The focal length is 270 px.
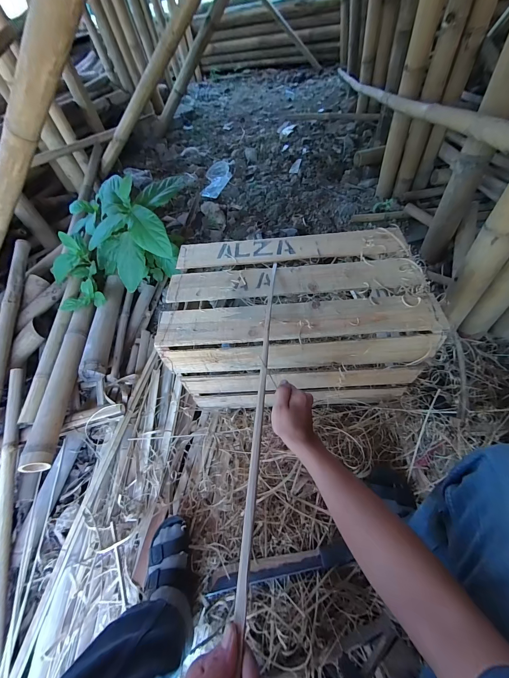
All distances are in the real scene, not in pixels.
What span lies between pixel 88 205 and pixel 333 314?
1134 mm

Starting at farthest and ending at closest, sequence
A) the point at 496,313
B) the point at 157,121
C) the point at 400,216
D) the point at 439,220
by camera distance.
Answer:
the point at 157,121
the point at 400,216
the point at 439,220
the point at 496,313

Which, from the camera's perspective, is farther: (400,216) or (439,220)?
(400,216)

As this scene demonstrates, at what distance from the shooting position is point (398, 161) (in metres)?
1.29

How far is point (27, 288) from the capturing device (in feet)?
3.35

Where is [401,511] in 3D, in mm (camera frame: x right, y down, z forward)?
(321, 377, 582)

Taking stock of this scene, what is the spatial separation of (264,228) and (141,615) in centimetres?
144.7

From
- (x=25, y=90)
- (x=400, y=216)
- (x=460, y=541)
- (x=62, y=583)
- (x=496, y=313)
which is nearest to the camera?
(x=460, y=541)

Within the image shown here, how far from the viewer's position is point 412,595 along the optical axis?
268mm

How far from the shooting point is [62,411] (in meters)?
0.78

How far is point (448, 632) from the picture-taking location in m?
0.24

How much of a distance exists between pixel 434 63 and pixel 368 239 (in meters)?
0.97

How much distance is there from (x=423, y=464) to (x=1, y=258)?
159.5 centimetres

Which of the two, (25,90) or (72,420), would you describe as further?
(72,420)

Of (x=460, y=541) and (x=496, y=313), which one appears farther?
(x=496, y=313)

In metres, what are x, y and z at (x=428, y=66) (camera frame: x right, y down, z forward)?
(0.675, -1.060, 1.036)

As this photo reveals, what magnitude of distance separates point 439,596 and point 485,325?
2.722ft

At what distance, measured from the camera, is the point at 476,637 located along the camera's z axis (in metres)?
0.23

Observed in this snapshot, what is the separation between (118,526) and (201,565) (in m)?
0.23

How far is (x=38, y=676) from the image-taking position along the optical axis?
1.763 feet

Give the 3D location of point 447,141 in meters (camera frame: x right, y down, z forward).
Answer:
(0.954, -0.976, 1.314)

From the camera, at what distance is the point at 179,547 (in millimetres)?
597

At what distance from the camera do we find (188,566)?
59.8 cm
